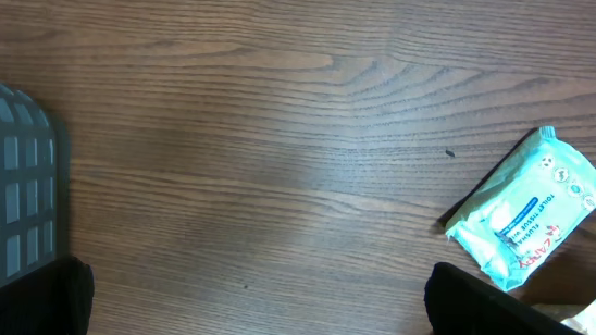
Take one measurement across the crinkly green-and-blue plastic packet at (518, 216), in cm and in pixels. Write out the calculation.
Real size ≈ 12.1 cm
Edges: (477, 260), (579, 153)
Size in the image = √((579 − 477)² + (260 − 153)²) = 148 px
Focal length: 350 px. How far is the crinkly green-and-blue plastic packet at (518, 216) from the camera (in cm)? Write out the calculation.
Distance = focal length × real size / size in the image = 350 × 12.1 / 148 = 28.6 cm
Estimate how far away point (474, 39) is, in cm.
31.0
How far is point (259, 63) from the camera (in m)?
0.325
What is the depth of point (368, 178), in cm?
31.9
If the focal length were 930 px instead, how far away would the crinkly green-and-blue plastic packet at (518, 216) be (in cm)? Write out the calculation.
Distance = focal length × real size / size in the image = 930 × 12.1 / 148 = 76.0 cm
